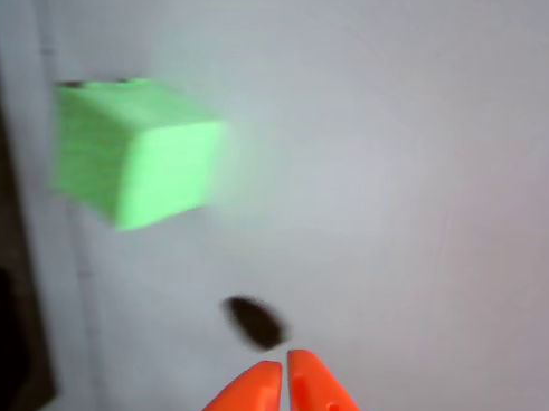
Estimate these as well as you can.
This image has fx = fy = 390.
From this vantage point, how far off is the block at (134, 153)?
About 9.6 centimeters
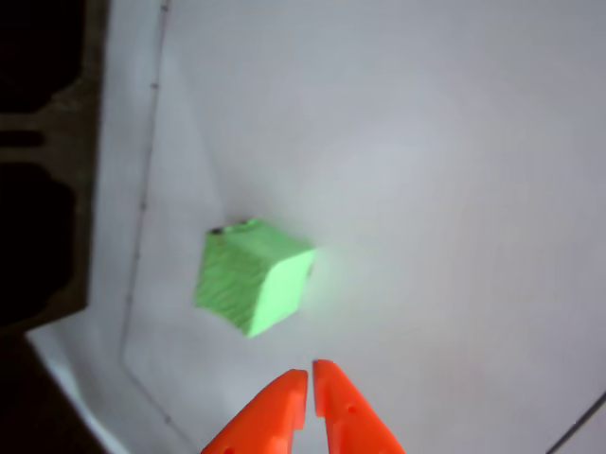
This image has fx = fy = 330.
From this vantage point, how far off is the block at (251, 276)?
About 11.7 centimeters
